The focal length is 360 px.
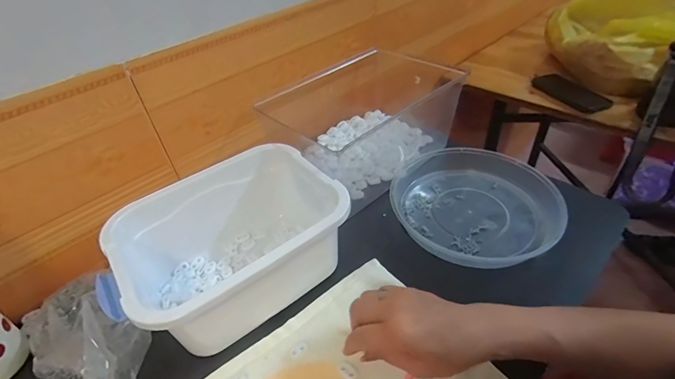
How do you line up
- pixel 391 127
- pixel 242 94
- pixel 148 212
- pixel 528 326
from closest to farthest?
pixel 528 326 < pixel 148 212 < pixel 242 94 < pixel 391 127

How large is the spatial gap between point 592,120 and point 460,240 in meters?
0.50

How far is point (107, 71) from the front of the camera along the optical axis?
42.6 cm

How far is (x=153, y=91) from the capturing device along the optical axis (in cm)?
46.8

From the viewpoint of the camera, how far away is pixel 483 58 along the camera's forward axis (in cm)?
106.6

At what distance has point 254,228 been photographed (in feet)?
1.78

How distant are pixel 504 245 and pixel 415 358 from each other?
24.5 cm

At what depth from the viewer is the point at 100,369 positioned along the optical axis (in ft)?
1.08

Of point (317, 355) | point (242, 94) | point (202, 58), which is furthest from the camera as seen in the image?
point (242, 94)

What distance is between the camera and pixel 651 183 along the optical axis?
1.57 m

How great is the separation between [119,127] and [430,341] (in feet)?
1.45

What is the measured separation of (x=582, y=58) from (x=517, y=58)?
194mm

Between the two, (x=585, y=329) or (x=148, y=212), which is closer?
(x=585, y=329)

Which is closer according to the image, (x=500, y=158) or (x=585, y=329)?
(x=585, y=329)

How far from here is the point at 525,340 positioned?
12.50 inches

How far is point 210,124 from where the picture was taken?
0.55 metres

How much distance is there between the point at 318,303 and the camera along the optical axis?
453 millimetres

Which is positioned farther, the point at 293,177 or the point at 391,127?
the point at 391,127

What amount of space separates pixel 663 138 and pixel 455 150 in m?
0.42

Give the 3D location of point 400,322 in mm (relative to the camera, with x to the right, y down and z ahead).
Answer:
(55, 117, 316)

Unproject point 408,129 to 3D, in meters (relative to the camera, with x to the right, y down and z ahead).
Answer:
(0.142, -0.121, 0.722)

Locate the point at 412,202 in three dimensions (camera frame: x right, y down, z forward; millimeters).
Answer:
(117, 20, 563)

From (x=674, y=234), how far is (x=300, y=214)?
165.7cm
